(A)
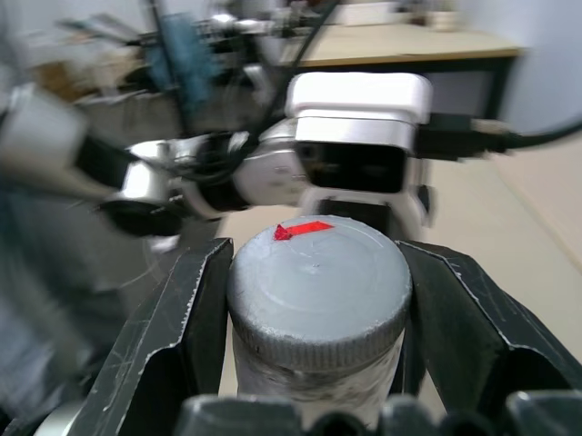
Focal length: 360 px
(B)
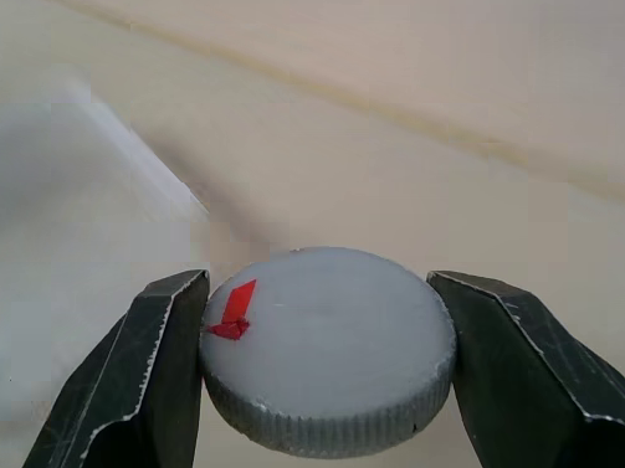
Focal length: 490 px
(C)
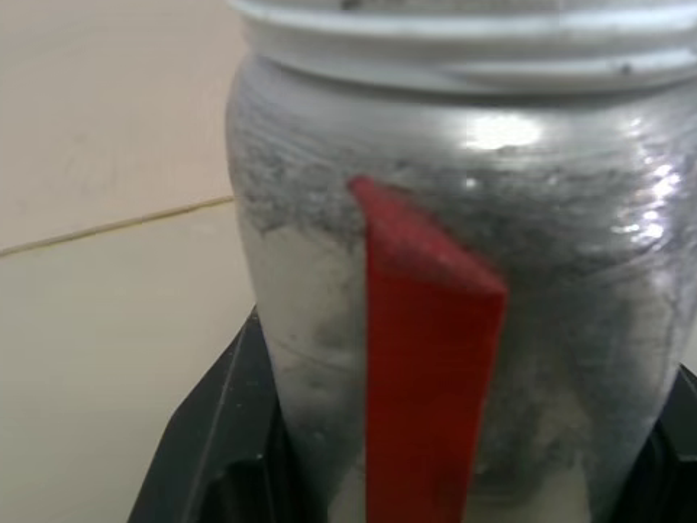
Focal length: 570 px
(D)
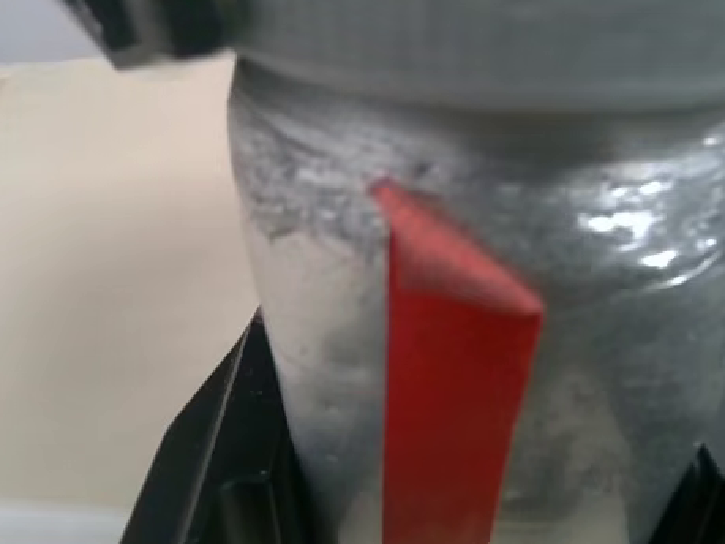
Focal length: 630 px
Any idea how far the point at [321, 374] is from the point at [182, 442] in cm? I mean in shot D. 1.9 centimeters or so.
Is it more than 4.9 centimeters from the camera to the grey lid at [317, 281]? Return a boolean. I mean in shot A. true
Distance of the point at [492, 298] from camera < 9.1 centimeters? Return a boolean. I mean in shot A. true
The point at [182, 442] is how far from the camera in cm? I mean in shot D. Its depth is about 6.4 centimeters.
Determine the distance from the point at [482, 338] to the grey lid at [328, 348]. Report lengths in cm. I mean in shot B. 2.5 centimeters
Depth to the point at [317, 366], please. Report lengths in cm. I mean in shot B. 8.0 centimeters or so.
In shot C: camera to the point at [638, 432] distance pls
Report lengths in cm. Close to 5.8 centimeters.
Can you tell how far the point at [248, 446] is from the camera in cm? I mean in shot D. It's about 6.2 centimeters away.
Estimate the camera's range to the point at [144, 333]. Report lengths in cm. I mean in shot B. Somewhere near 6.9 centimeters.
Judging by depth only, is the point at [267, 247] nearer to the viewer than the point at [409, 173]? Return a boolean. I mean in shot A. true
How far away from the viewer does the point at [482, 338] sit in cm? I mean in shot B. Depth: 8.0 centimeters.
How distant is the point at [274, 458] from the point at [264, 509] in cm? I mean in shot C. Close to 0.6 centimeters.
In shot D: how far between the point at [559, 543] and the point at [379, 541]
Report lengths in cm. About 1.8 centimeters apart.
